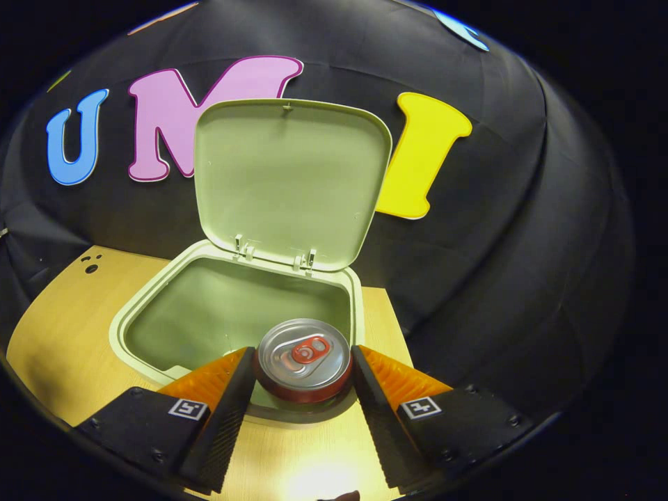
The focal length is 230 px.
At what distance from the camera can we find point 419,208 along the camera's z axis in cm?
43.6

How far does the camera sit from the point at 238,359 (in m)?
0.11

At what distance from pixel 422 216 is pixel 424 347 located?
0.51 meters

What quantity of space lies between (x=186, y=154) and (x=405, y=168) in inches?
15.84

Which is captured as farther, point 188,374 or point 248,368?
point 248,368

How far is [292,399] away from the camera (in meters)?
0.10

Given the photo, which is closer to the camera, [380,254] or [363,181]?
[363,181]

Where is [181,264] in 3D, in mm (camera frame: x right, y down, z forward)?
(-165, 16, 204)

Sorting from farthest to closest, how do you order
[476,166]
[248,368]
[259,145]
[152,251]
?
[152,251]
[476,166]
[259,145]
[248,368]

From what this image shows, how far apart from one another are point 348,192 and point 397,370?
0.542ft

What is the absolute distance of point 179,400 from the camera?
52 millimetres

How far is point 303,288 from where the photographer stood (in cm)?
27.9

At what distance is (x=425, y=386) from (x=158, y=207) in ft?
1.83

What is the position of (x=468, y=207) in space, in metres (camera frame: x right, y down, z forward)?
(0.310, -0.113, 0.434)

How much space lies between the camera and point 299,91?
26.5cm

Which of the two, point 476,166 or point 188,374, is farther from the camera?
point 476,166

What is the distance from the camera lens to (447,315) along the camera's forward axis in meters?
0.61

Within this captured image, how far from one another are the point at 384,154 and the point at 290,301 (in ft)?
0.79

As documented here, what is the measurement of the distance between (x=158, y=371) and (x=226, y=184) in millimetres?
202

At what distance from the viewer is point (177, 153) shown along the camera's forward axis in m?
0.30

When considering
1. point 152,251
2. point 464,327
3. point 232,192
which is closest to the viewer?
point 232,192

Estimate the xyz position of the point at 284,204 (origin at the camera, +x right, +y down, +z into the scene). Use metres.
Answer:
(-0.047, -0.052, 0.211)

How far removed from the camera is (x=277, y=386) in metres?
0.10
